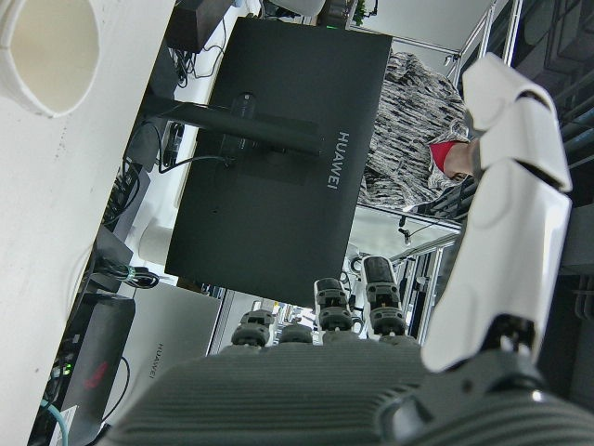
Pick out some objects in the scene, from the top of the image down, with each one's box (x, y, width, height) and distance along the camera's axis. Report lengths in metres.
white paper cup: [0, 0, 99, 117], 0.295 m
black box: [165, 0, 68, 53], 0.737 m
black Huawei monitor: [165, 20, 226, 287], 0.757 m
black cable: [171, 49, 20, 39], 0.860 m
black cable: [96, 259, 64, 30], 0.723 m
black cable: [36, 356, 28, 62], 0.630 m
teal cable: [41, 400, 28, 46], 0.625 m

